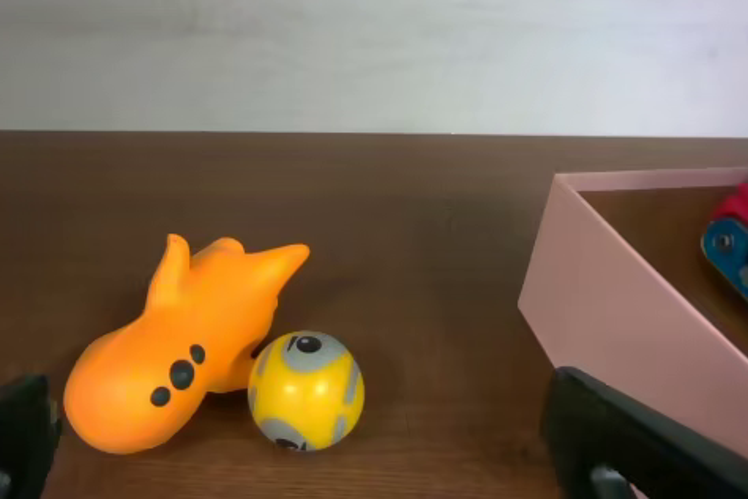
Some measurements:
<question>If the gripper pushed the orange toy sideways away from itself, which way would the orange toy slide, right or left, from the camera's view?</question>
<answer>left</answer>
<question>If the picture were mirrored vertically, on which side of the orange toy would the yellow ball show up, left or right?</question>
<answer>right</answer>
